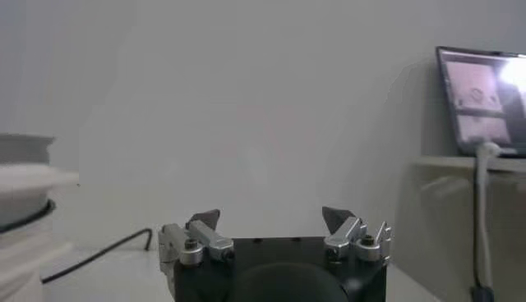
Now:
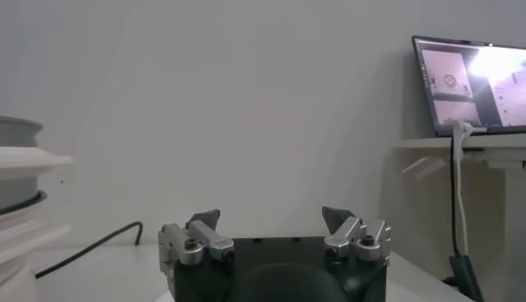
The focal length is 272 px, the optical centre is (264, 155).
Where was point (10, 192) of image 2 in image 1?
[17, 207]
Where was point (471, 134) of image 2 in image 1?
[497, 156]
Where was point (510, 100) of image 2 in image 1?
out of view
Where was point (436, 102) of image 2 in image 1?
[459, 116]
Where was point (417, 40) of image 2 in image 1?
[441, 51]
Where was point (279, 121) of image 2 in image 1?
[293, 132]
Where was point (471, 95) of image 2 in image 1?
[500, 110]
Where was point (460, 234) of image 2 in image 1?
[482, 262]
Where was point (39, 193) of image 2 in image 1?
[49, 203]
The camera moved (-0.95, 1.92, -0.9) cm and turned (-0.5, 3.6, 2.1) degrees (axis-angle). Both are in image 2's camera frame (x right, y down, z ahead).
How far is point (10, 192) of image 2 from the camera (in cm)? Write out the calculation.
Same point in image 1: (17, 207)
Lens distortion: small
Without the rotation = (17, 207) rotated by (0.5, -3.6, -2.1) degrees = (-13, 218)
Disparity in y = 218 - 192 = 26 px
Pixels from centre = 218 - 155 = 63 px
Depth = (focal length * move down - pixels from centre * move ahead) / disparity = (272 * 1.92 - 63 * (-0.9)) / 26 = (522.24 - (-56.7)) / 26 = 578.94 / 26 = 22.3 cm
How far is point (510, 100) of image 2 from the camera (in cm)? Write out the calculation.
Same point in image 1: out of view, so can't triangulate
Depth: about 63.4 cm
